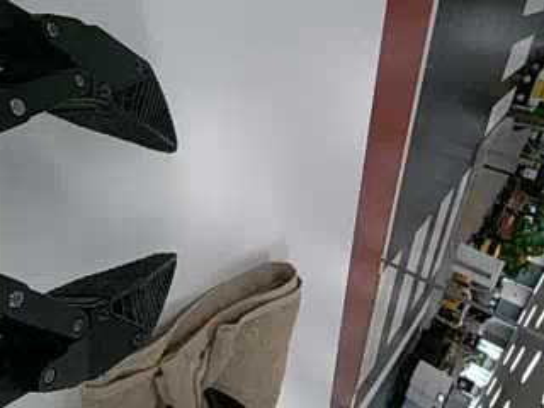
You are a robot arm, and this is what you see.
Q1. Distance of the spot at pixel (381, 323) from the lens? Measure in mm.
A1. about 4824 millimetres

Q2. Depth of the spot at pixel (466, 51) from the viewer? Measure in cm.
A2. about 352.0 centimetres

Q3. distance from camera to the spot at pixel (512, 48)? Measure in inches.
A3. about 210.5 inches

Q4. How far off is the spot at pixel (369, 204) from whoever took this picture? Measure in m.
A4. about 2.882 metres

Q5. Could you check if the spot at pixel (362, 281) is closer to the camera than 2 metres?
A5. no

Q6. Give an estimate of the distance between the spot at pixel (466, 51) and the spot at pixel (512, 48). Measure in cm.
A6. about 269.7 centimetres

